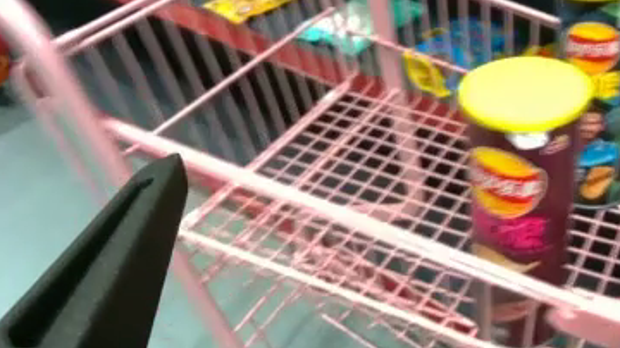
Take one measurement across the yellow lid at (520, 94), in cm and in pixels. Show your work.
Real span: about 6.8 cm
Edge pixels: (458, 94), (591, 94)
Span in pixels = 591 - 458 = 133 px
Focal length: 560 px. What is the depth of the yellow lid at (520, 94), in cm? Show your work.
Depth = focal length * real span / span in pixels = 560 * 6.8 / 133 = 28.6 cm
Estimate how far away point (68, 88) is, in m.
0.384
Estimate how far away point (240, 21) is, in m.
0.996
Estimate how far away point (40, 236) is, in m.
1.381
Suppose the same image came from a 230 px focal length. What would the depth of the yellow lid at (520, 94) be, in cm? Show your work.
Depth = focal length * real span / span in pixels = 230 * 6.8 / 133 = 11.8 cm
